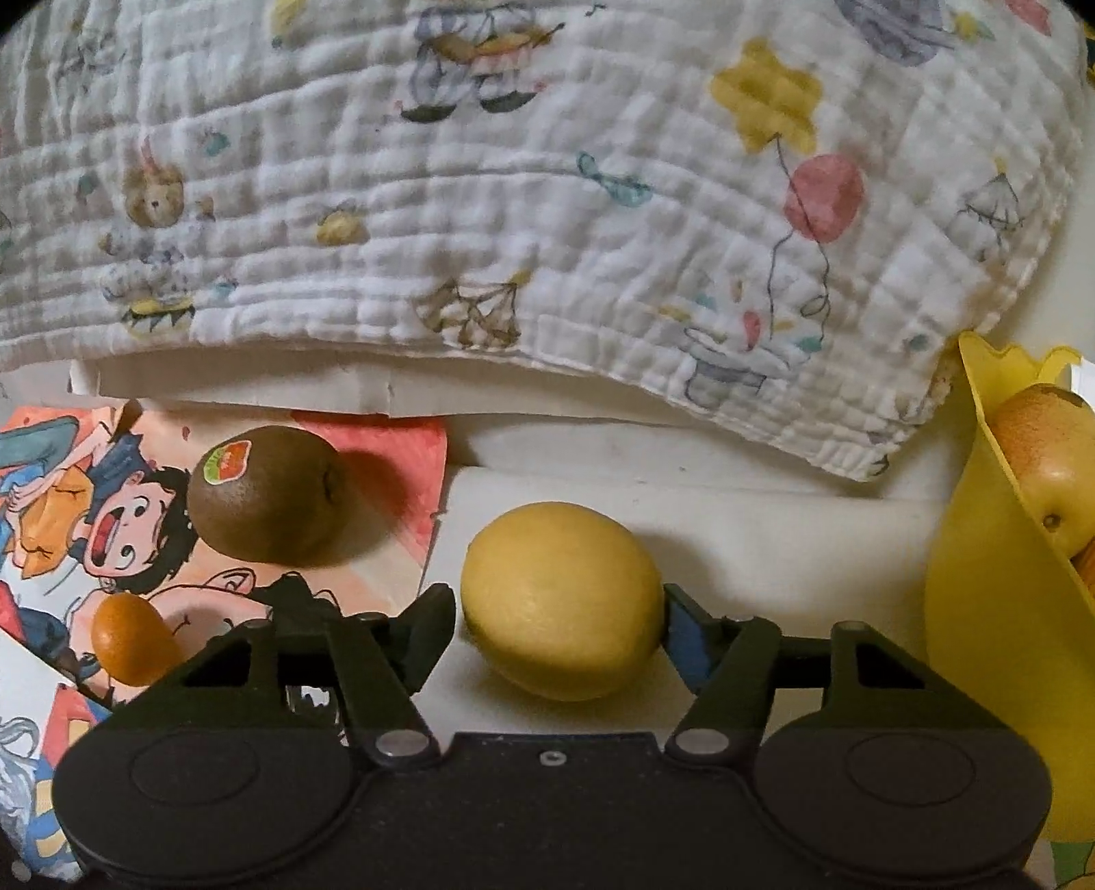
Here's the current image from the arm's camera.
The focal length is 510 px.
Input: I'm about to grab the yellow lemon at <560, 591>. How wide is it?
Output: That'd be about 2.2 inches.
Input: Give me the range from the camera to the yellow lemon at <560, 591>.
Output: It's 5.0 inches away.
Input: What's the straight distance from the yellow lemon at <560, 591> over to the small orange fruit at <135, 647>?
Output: It comes to 5.9 inches.
